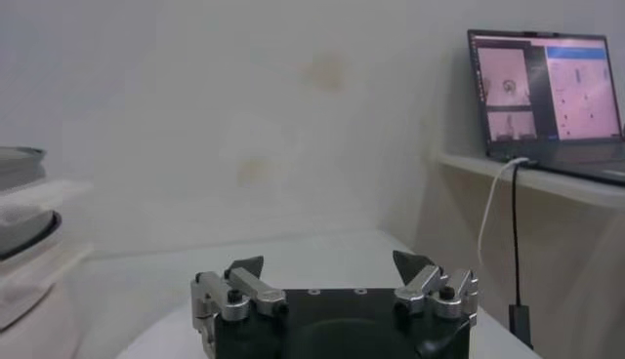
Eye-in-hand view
(1) Which of these is closer to the viewer: the spot at pixel column 277, row 177 or the spot at pixel column 398, row 236?
Solution: the spot at pixel column 277, row 177
(2) Which of these is closer to the viewer: the spot at pixel column 386, row 83 or the spot at pixel column 57, row 314?
Solution: the spot at pixel column 57, row 314
(3) Which of these is closer to the viewer: the spot at pixel column 466, row 21 or the spot at pixel column 55, row 67?
Solution: the spot at pixel column 55, row 67
